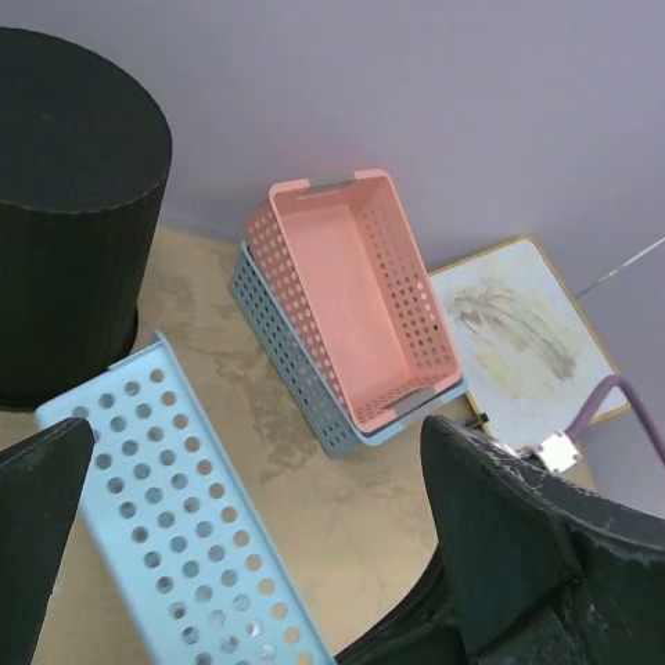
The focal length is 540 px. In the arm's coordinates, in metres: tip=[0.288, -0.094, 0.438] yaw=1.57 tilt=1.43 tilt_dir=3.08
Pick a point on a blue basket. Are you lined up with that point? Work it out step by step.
Blue basket: pixel (211, 596)
Going straight down, the gripper lands at: (131, 554)
Error right in the image ≈ 0.045 m
Error up in the image ≈ -0.017 m
Image right, in the arm's axes = (cos(yaw), sin(yaw)) = (cos(1.57), sin(1.57)) = (0.001, 1.000)
Image up, in the arm's axes = (-sin(yaw), cos(yaw)) = (-1.000, 0.001)
Move = error right * image right + error up * image up = 0.045 * (0.001, 1.000) + (-0.017) * (-1.000, 0.001) = (0.017, 0.045) m
Goal = tip + move = (0.288, -0.094) + (0.017, 0.045) = (0.305, -0.049) m
Distance to move = sqrt(0.017^2 + 0.045^2) = 0.048 m
Lined up (within 0.02 m)? 0.048 >= 0.02, so no
